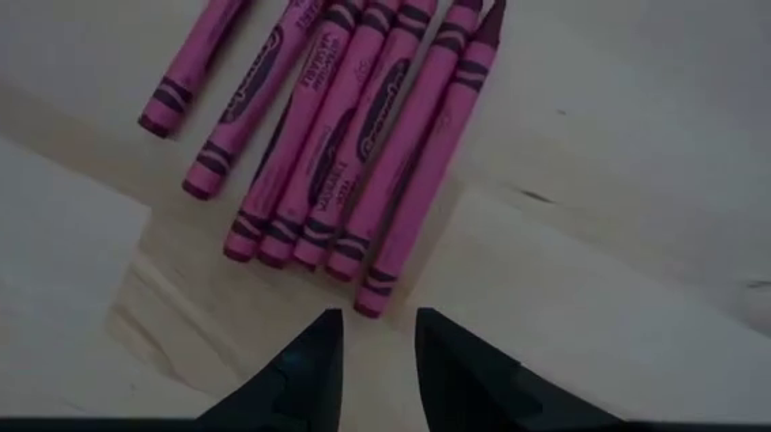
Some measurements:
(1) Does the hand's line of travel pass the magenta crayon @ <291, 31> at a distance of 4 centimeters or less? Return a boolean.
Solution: False
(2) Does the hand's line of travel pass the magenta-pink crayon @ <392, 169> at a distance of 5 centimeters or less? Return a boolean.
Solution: True
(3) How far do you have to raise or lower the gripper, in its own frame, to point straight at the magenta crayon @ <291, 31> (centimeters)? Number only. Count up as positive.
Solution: 6.8
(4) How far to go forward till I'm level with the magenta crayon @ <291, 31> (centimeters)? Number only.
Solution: 3.1
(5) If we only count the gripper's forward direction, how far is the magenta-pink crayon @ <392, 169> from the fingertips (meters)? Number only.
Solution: 0.023
